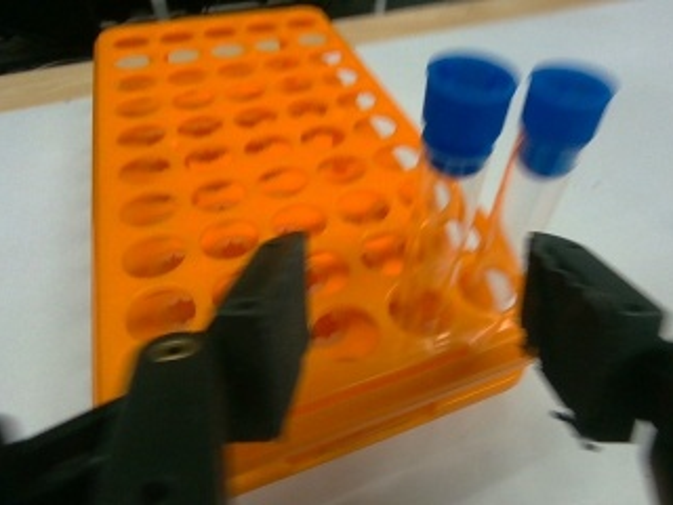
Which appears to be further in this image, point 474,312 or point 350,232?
point 350,232

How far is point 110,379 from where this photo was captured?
0.335ft

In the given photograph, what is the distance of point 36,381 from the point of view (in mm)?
170

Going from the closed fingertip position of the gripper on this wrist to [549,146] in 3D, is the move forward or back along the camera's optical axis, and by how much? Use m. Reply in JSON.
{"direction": "back", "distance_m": 0.023}

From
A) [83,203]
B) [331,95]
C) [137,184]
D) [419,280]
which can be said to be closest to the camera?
[419,280]

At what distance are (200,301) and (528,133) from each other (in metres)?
0.095

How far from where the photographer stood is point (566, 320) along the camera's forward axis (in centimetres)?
7.7

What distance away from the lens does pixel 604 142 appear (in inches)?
10.44

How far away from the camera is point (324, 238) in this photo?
0.147 meters

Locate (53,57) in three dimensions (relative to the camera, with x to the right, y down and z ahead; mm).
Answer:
(-947, -656, 1613)

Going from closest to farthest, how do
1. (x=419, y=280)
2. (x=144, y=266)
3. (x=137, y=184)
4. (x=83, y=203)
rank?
(x=419, y=280), (x=144, y=266), (x=137, y=184), (x=83, y=203)

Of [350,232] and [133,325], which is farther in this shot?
[350,232]

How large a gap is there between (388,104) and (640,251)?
0.452ft

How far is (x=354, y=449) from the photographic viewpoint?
14.2cm

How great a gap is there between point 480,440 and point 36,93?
1.175ft

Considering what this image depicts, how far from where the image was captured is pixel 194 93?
8.28 inches

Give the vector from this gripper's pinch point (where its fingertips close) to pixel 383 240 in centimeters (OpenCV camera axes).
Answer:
(-0.4, -1.1, 3.5)

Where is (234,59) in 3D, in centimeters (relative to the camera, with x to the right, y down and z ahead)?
(-5.0, -9.5, 23.1)

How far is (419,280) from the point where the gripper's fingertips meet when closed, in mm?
7

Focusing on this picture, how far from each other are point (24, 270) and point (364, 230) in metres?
0.153

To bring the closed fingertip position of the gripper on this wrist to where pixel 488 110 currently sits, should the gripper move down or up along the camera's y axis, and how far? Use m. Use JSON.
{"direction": "up", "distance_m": 0.032}

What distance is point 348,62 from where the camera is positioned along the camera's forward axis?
231mm

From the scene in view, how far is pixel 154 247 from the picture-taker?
14.7 centimetres

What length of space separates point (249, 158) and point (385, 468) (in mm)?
120

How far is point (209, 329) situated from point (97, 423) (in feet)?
0.064

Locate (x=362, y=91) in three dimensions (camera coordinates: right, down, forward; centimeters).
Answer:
(1.3, -7.4, 21.1)

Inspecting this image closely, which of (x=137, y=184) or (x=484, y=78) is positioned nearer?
(x=484, y=78)
